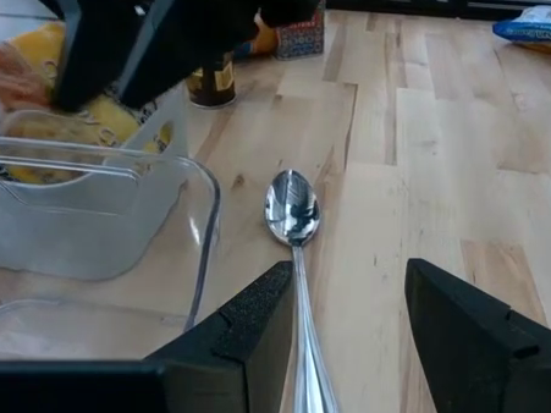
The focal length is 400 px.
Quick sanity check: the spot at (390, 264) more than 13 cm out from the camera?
Yes.
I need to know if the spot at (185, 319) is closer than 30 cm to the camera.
Yes.
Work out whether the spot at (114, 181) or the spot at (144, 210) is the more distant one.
The spot at (144, 210).
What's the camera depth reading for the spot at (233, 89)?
42.4 cm.
